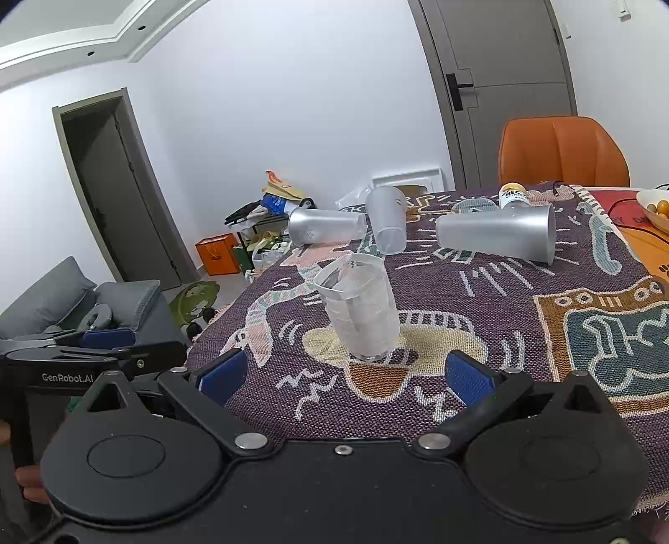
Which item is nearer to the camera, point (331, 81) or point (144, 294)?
point (144, 294)

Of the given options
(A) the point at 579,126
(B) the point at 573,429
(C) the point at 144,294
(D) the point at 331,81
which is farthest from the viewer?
(D) the point at 331,81

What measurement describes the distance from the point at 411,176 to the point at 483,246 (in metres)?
1.586

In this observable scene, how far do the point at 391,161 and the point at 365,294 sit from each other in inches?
70.87

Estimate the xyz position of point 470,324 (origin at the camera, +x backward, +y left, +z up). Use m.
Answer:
(-0.331, -0.144, -0.054)

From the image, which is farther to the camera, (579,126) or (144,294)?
(144,294)

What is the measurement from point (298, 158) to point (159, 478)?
222.8 cm

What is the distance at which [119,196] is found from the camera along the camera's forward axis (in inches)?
95.70

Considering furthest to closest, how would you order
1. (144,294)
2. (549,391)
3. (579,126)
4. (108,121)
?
1. (108,121)
2. (144,294)
3. (579,126)
4. (549,391)

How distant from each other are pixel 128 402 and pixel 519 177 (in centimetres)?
100.0

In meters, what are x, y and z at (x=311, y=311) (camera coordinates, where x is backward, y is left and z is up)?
(-0.450, 0.046, -0.049)

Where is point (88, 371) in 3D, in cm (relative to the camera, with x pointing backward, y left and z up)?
(-12.3, 14.0, -5.2)

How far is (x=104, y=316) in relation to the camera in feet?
4.550

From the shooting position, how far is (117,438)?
0.046m

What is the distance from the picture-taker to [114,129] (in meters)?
2.079

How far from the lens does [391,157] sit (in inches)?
73.91

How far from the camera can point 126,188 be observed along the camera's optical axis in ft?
7.835

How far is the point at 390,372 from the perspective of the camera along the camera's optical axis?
1.018 feet

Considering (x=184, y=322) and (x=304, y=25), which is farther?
(x=184, y=322)

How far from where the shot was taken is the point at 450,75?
1463 millimetres

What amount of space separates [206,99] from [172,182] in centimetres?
88.1

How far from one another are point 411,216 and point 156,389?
635 millimetres

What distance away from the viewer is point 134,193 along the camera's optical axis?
2.414 meters
